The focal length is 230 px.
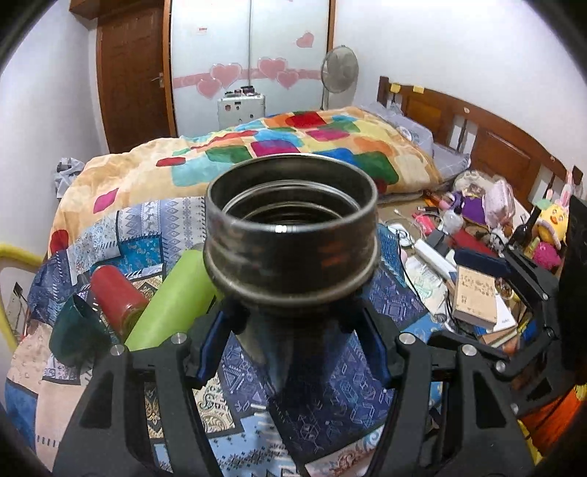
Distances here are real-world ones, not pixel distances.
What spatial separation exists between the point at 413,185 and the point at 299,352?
0.89m

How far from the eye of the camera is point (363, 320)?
0.09 metres

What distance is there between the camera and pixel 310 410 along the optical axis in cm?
16.7

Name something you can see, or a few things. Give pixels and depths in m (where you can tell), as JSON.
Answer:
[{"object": "dark green cup", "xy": [75, 334]}, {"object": "green bottle", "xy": [172, 300], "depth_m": 0.199}]

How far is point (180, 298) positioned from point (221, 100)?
5.464 feet

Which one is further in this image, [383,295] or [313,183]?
[383,295]

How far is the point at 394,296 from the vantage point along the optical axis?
276 mm

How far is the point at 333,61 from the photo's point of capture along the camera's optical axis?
51.66 inches

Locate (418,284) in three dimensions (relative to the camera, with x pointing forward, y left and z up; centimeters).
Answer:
(50.7, -31.8, -12.4)

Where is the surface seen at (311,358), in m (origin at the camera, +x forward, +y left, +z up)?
(0.098, -0.009, -0.059)

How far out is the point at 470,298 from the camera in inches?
13.94

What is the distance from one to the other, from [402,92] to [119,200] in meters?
1.64

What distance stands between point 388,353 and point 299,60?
2.32m

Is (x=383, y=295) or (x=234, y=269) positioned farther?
(x=383, y=295)

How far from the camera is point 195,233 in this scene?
48.3 centimetres

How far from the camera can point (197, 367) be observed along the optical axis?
0.208 ft

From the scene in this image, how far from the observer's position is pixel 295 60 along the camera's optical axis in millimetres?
1639
